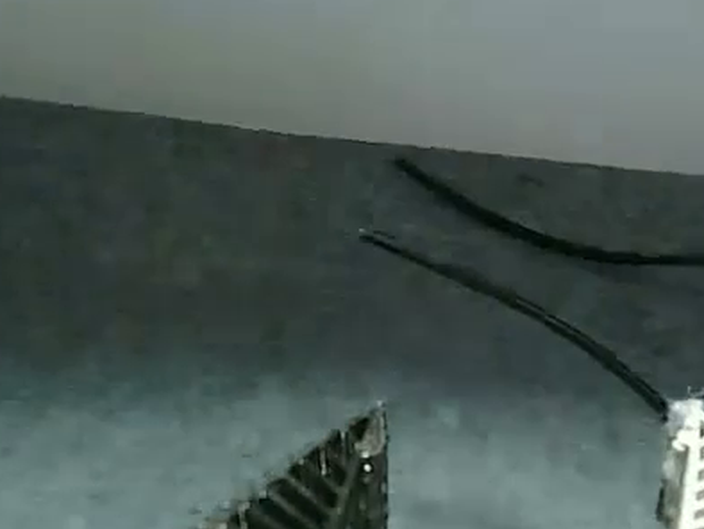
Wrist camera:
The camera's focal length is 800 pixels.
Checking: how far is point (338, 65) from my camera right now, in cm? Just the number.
27
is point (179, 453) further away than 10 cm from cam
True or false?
True.
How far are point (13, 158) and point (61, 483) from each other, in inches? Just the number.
5
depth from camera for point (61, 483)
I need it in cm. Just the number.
24
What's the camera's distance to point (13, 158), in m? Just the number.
0.30
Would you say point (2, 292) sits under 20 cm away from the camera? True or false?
False.
